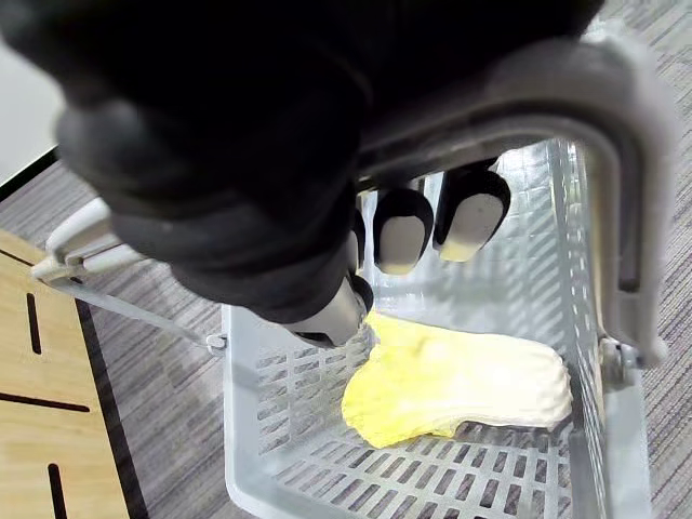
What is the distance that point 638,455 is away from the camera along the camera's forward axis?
0.417 feet

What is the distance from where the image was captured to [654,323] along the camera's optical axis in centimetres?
8.6

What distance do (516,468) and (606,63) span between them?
29.4 cm

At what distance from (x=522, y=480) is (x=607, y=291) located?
231 millimetres

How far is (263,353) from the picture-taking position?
0.294 m

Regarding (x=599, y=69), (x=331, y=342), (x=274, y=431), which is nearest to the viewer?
(x=599, y=69)

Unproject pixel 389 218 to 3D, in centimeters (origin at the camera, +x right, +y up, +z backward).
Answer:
(1.5, 1.6, -9.5)

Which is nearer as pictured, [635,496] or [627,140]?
[627,140]

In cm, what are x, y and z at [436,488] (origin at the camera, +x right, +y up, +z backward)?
(7.5, -16.4, -24.7)

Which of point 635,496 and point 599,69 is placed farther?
point 635,496

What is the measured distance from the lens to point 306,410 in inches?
12.10

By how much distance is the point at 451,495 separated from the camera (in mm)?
239

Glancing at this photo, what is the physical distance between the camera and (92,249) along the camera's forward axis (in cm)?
12.0

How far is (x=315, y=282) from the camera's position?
0.244 feet

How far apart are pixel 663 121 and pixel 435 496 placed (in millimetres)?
268

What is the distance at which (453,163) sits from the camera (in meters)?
0.069

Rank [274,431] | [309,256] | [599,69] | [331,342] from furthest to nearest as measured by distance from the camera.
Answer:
[274,431] → [331,342] → [309,256] → [599,69]

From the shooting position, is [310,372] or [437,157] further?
[310,372]

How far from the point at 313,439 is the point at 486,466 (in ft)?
0.484

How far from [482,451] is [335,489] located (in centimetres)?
12.7

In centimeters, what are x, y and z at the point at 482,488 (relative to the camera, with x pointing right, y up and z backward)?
(10.8, -16.0, -24.1)

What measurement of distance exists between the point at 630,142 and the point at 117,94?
0.249 feet

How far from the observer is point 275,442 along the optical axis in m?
0.286
